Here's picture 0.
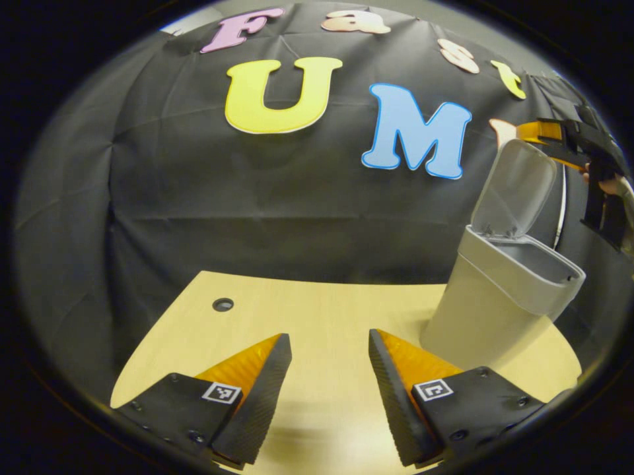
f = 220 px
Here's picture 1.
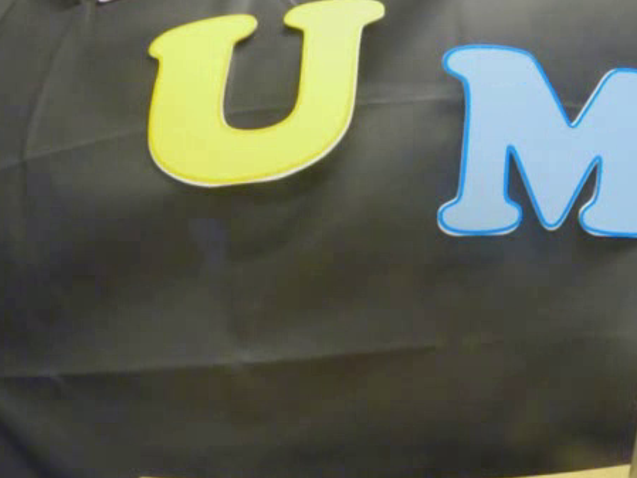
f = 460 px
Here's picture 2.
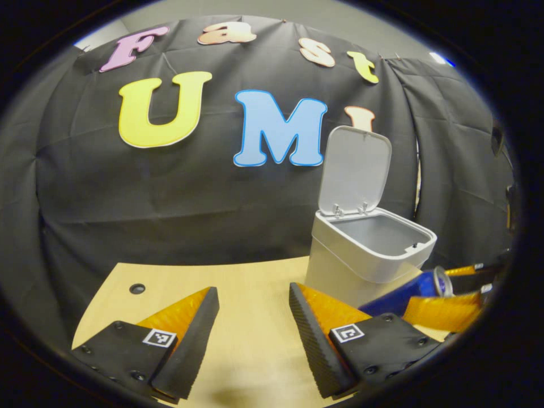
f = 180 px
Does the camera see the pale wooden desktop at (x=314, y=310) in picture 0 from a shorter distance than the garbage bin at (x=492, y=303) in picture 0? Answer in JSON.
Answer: {"answer": false}
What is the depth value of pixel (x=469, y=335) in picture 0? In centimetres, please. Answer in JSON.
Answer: {"answer_cm": 21.9}
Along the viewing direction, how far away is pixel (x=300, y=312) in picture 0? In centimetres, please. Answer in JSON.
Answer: {"answer_cm": 42.4}
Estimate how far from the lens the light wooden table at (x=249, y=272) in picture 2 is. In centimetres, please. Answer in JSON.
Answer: {"answer_cm": 49.5}
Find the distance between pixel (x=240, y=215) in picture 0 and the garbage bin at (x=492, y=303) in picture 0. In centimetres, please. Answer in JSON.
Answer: {"answer_cm": 57.1}
